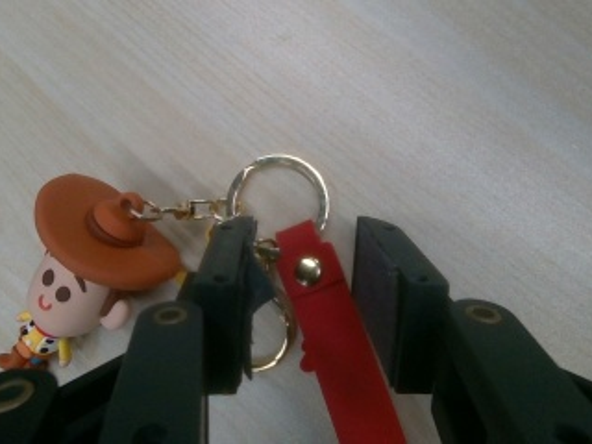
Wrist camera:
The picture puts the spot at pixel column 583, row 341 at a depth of 10.5 cm.
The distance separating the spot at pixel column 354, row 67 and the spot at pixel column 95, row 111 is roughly 8.5 cm.
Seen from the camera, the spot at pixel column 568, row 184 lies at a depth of 10.8 cm.
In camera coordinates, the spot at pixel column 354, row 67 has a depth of 11.8 cm.
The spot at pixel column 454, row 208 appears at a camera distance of 11.1 cm.
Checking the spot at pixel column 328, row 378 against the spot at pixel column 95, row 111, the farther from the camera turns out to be the spot at pixel column 95, row 111.
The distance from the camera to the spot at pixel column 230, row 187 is 12.1 cm.
